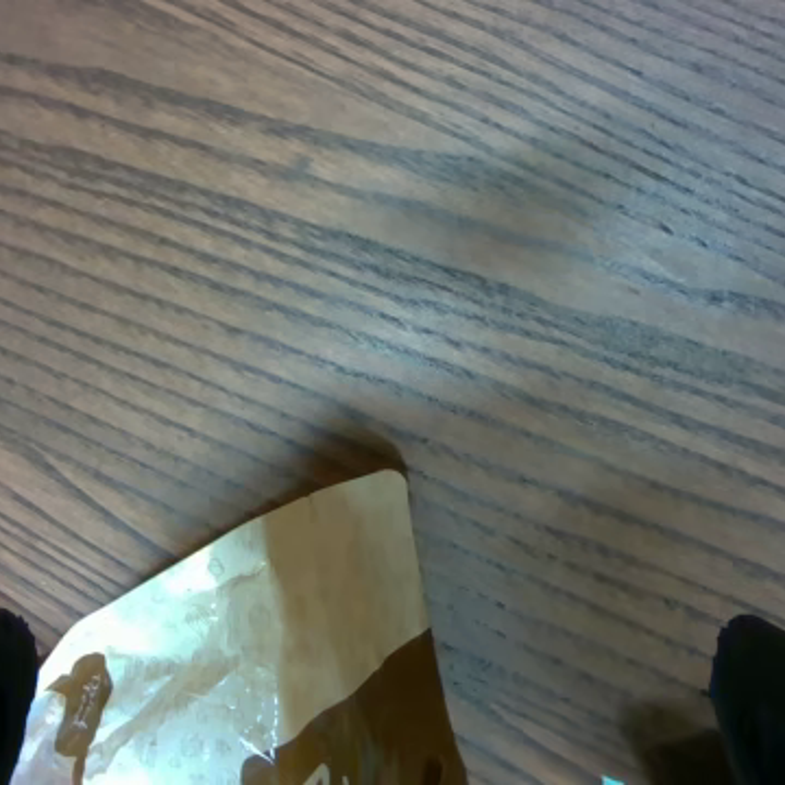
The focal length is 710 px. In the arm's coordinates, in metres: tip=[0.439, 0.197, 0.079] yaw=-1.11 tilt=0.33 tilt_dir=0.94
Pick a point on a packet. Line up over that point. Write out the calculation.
Packet: pixel (245, 677)
Where the gripper would land: (431, 486)
Offset right in the picture ≈ -0.034 m
Offset up in the picture ≈ -0.030 m
Picture right, in the arm's axes = (cos(yaw), sin(yaw)) = (cos(-1.11), sin(-1.11)) = (0.445, -0.896)
Picture up, in the arm's axes = (-sin(yaw), cos(yaw)) = (0.896, 0.445)
Move = offset right × picture right + offset up × picture up = -0.034 × (0.445, -0.896) + (-0.030) × (0.896, 0.445) = (-0.042, 0.017) m
New position = tip + move = (0.439, 0.197) + (-0.042, 0.017) = (0.397, 0.214) m
Distance to move = √((-0.042)² + 0.017²) = 0.045 m
Lined up already (within 0.02 m)? 0.045 ≥ 0.02, so no
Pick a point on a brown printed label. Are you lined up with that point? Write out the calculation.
Brown printed label: pixel (376, 742)
Where the gripper would land: (431, 486)
Offset right in the picture ≈ -0.009 m
Offset up in the picture ≈ -0.049 m
Picture right, in the arm's axes = (cos(yaw), sin(yaw)) = (cos(-1.11), sin(-1.11)) = (0.445, -0.896)
Picture up, in the arm's axes = (-sin(yaw), cos(yaw)) = (0.896, 0.445)
Move = offset right × picture right + offset up × picture up = -0.009 × (0.445, -0.896) + (-0.049) × (0.896, 0.445) = (-0.048, -0.014) m
New position = tip + move = (0.439, 0.197) + (-0.048, -0.014) = (0.391, 0.183) m
Distance to move = √((-0.048)² + (-0.014)²) = 0.050 m
Lined up (within 0.02 m)? 0.050 ≥ 0.02, so no
